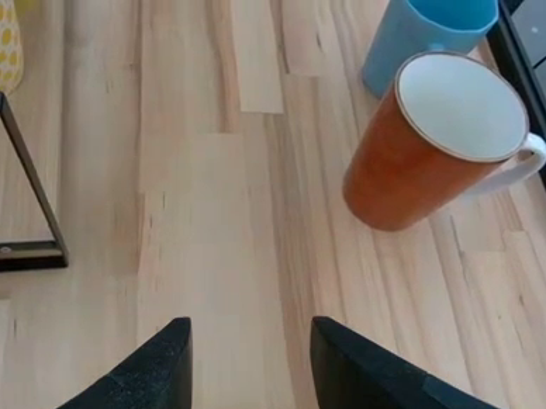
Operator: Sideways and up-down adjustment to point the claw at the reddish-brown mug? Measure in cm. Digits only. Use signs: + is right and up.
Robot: [14.1, 3.1]
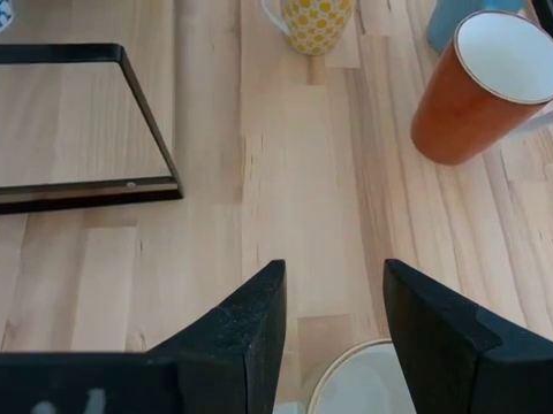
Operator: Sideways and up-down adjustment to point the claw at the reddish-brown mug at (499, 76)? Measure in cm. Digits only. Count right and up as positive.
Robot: [13.8, 5.0]
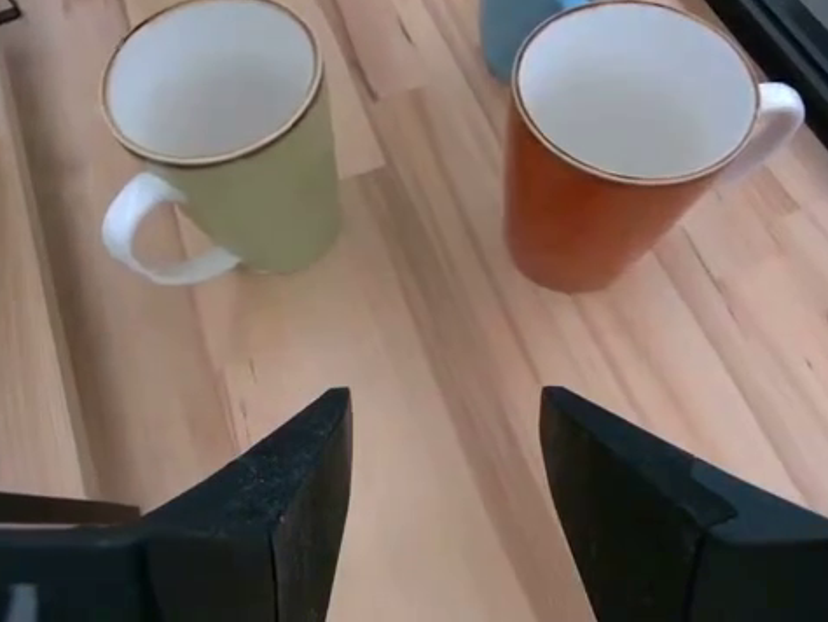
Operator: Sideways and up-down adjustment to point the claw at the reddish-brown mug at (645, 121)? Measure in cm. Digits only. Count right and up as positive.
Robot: [8.2, 4.7]
